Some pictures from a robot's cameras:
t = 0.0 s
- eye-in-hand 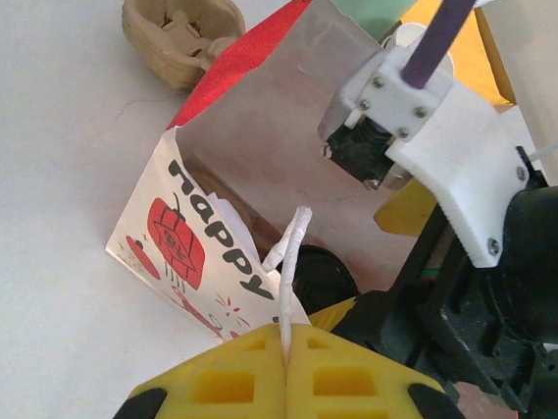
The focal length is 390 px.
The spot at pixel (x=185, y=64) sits 14.1 in from the camera.
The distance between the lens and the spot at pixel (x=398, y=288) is 5.4 in.
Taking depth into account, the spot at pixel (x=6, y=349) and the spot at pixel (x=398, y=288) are 12.7 in apart.
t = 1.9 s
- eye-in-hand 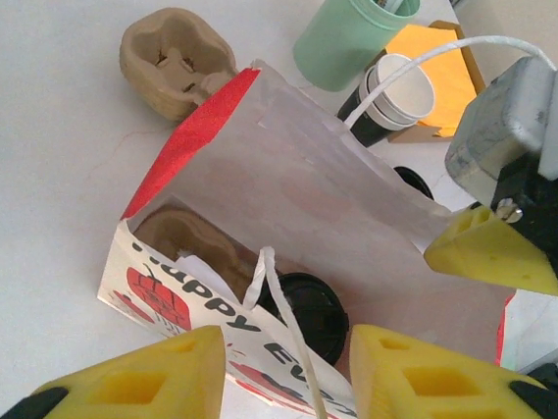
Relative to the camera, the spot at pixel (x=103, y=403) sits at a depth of 2.4 in.
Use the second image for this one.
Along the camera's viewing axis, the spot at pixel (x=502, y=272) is 7.4 in out.
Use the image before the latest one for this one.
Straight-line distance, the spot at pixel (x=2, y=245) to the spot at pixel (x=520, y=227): 14.7 in.
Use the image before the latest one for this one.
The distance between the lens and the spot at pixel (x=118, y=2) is 17.0 in.
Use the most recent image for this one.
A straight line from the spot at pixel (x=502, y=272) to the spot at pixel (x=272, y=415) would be 12.0 in long.
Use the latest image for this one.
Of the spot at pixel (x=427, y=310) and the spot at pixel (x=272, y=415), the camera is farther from the spot at pixel (x=272, y=415).
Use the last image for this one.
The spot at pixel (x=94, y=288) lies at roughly 14.6 in from the camera.
